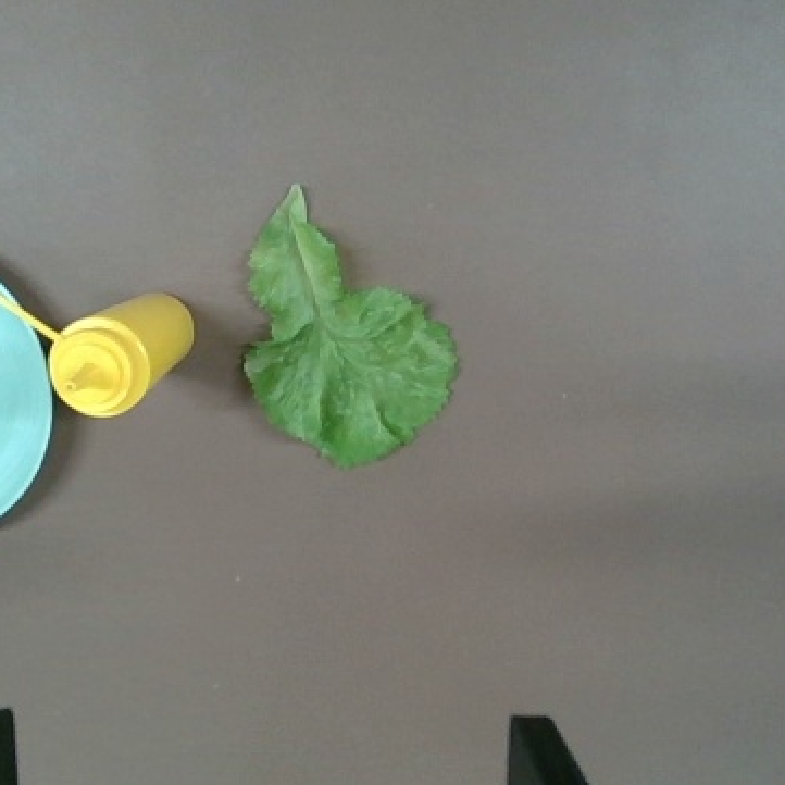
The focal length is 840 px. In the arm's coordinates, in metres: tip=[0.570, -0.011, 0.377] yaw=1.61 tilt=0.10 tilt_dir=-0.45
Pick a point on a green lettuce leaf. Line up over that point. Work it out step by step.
Green lettuce leaf: at (351, 375)
Where the gripper would land: (329, 402)
Gap right in the image ≈ 0.013 m
Gap up in the image ≈ 0.017 m
Image right, in the arm's axes = (cos(yaw), sin(yaw)) = (cos(1.61), sin(1.61)) = (-0.039, 0.999)
Image up, in the arm's axes = (-sin(yaw), cos(yaw)) = (-0.999, -0.039)
Move = gap right · image right + gap up · image up = 0.013 · (-0.039, 0.999) + 0.017 · (-0.999, -0.039) = (-0.017, 0.012) m
Target = tip + move = (0.570, -0.011) + (-0.017, 0.012) = (0.553, 0.001) m
Length of the move = √((-0.017)² + 0.012²) = 0.021 m
Lined up before the move (within 0.02 m)? 0.021 ≥ 0.02, so no
